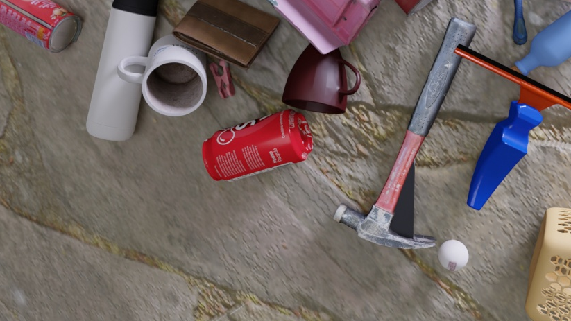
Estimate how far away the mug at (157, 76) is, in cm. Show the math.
Edges: (130, 56), (189, 113)
Real size: about 11.3 cm
Size in the image = sqrt((189 - 130)^2 + (113 - 56)^2) = 82 px
Focal length: about 640 px
Distance from the camera = focal length * real size / size in the image = 640 * 11.3 / 82 = 88.2 cm
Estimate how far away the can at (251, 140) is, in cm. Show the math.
Edges: (203, 160), (311, 131)
Real size: about 15.7 cm
Size in the image = sqrt((311 - 203)^2 + (160 - 131)^2) = 112 px
Distance from the camera = focal length * real size / size in the image = 640 * 15.7 / 112 = 89.7 cm
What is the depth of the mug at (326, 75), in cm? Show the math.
Edges: (286, 80), (361, 80)
Real size: about 10.0 cm
Size in the image = 361 - 286 = 75 px
Distance from the camera = focal length * real size / size in the image = 640 * 10.0 / 75 = 85.3 cm
